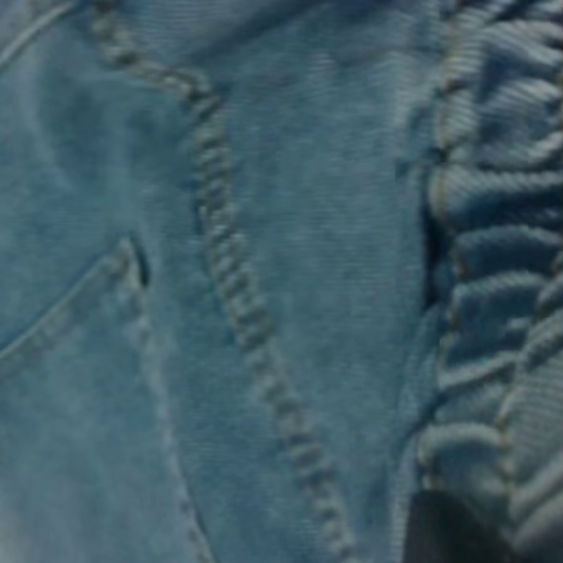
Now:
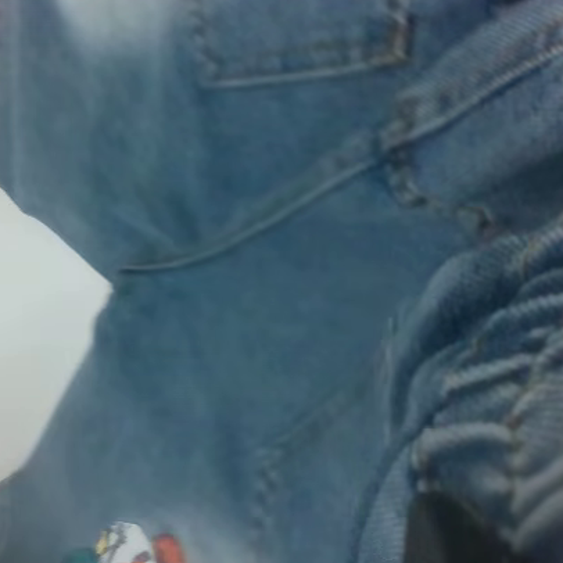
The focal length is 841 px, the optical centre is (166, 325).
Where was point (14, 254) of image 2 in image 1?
out of view
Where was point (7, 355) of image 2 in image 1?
out of view
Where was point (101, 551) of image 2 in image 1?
out of view
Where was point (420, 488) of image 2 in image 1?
on the gripper
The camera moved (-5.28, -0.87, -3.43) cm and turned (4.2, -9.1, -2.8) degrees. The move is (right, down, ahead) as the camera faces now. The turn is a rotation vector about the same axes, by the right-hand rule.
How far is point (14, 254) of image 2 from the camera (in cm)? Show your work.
Same point in image 1: out of view, so can't triangulate
Estimated depth ≈ 57.5 cm
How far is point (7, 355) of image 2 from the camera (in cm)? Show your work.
Same point in image 1: out of view, so can't triangulate
Estimated depth ≈ 59.0 cm
